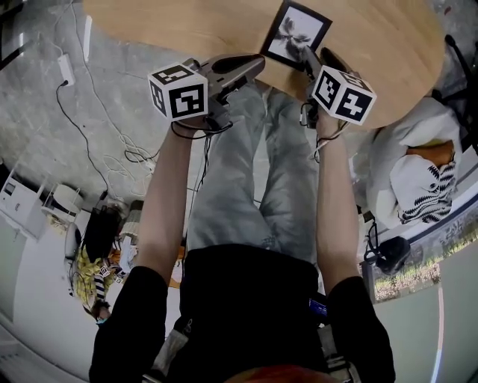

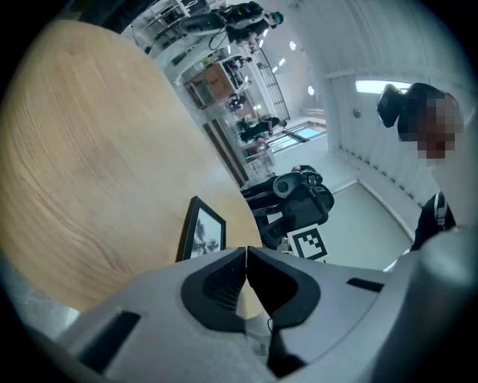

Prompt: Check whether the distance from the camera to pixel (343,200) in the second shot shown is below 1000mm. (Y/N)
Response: N

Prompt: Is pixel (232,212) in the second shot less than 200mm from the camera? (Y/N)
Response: N

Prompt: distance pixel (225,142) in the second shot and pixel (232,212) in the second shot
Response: 2080mm

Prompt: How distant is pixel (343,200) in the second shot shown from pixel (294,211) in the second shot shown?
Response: 1747mm

